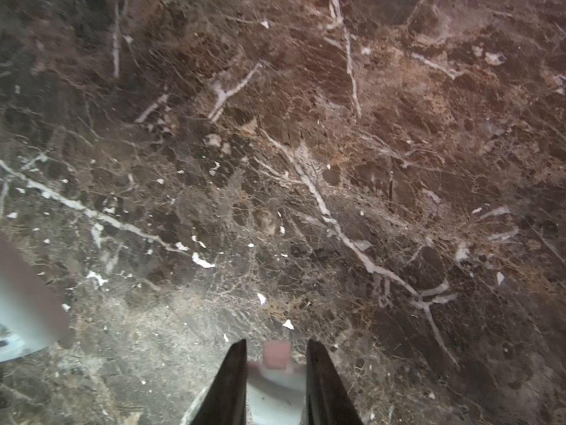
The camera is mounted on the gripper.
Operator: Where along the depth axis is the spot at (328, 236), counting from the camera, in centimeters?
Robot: 19.7 cm
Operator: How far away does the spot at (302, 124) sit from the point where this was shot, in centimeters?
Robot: 21.7 cm
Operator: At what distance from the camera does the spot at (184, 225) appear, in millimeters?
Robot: 204 mm
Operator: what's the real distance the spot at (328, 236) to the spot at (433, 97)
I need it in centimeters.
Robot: 14.8 cm
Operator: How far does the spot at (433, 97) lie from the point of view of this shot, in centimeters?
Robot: 21.6 cm
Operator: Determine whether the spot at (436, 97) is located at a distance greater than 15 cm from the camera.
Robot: Yes
